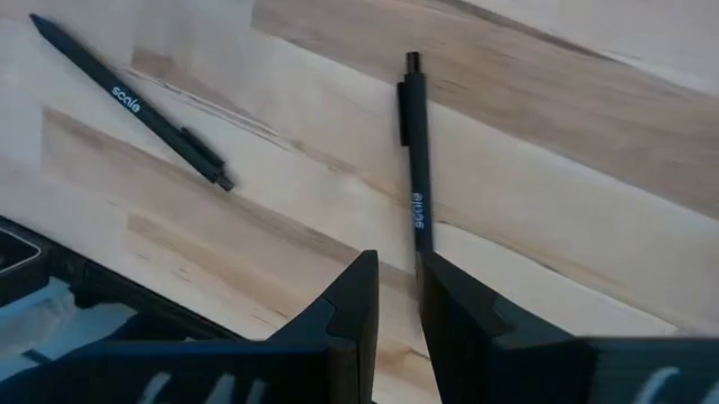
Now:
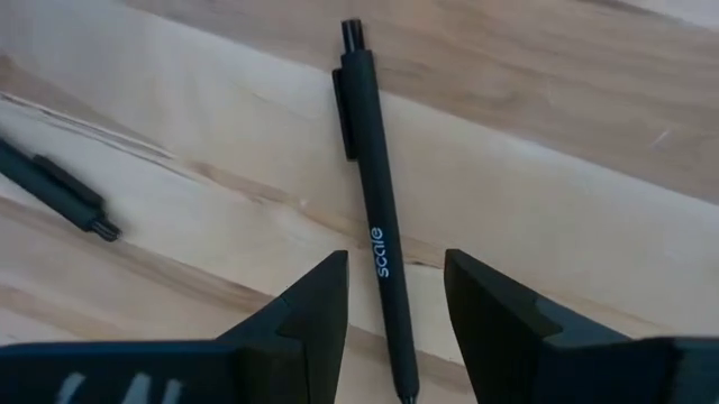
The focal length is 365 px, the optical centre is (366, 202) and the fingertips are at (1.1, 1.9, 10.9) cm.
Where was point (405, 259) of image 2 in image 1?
[433, 218]
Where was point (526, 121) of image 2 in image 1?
[525, 127]
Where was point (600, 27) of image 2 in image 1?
[578, 67]
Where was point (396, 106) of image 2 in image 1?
[437, 110]
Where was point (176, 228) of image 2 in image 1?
[273, 185]
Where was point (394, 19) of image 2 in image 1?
[442, 53]
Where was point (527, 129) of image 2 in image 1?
[525, 133]
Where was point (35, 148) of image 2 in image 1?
[182, 123]
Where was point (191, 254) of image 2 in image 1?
[281, 205]
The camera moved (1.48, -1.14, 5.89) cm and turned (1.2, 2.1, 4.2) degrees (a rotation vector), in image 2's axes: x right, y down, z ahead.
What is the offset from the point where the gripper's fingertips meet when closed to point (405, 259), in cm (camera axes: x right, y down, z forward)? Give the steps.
Same point in image 1: (433, 218)
Lens distortion: small
Corrected for the turn = (433, 218) rotated by (-1.2, -2.1, -4.2) degrees = (421, 221)
Shift in y = 221 - 259 = -38 px
Pixels from centre = 221 - 202 = 19 px
Depth = (focal length × move down - pixels from centre × move ahead) / shift = (365 × (-1.14) - 19 × 5.89) / (-38) = (-416.1 - 111.91) / (-38) = -528.01 / (-38) = 13.9 cm
Right of the camera = (x - centre x) × depth / focal length = (405 - 366) × 13.9 / 365 = 1.5 cm
Down from the camera = (y - centre y) × depth / focal length = (259 - 202) × 13.9 / 365 = 2.2 cm
Offset = (right, down, depth) - fingertips = (1.5, 2.2, 13.9) - (1.1, 1.9, 10.9) = (0.4, 0.3, 3.0) cm
Between the fingers? no
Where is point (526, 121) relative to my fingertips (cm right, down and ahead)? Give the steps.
Same point in image 1: (525, 127)
Lens distortion: small
Corrected for the turn = (525, 127) rotated by (-1.2, -2.1, -4.2) degrees = (503, 125)
Shift in x = 503 - 526 = -23 px
Pixels from centre = 503 - 366 = 137 px
Depth = (focal length × move right - pixels from centre × move ahead) / shift = (365 × 1.48 - 137 × 5.89) / (-23) = (540.2 - 806.93) / (-23) = -266.73 / (-23) = 11.6 cm
Right of the camera = (x - centre x) × depth / focal length = (526 - 366) × 11.6 / 365 = 5.1 cm
Down from the camera = (y - centre y) × depth / focal length = (121 - 202) × 11.6 / 365 = -2.6 cm
Offset = (right, down, depth) - fingertips = (5.1, -2.6, 11.6) - (1.1, 1.9, 10.9) = (4.0, -4.5, 0.7) cm
Between the fingers? no
